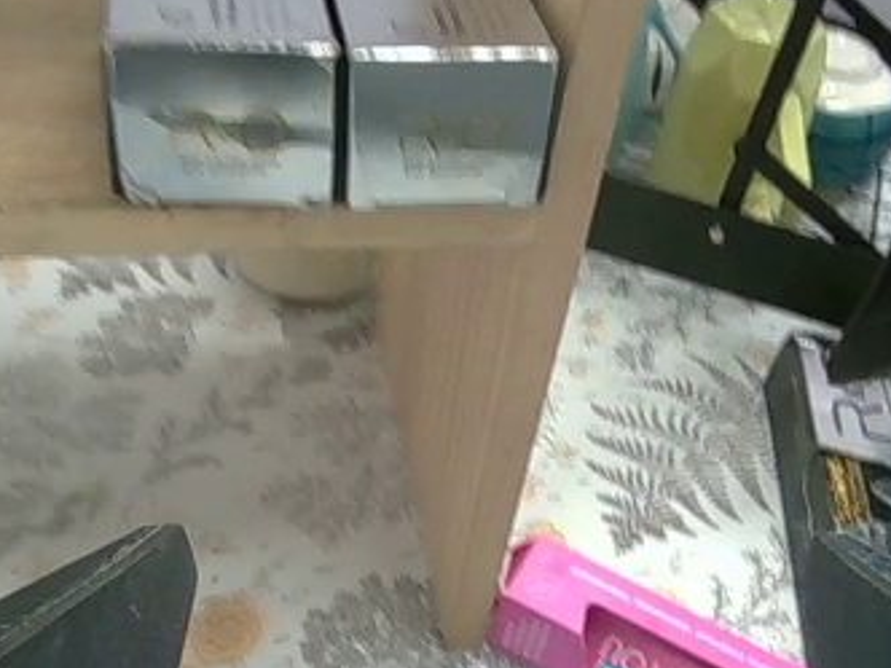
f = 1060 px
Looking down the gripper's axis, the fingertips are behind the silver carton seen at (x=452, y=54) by 12 cm.
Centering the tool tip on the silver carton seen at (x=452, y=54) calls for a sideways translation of 1 cm to the left.
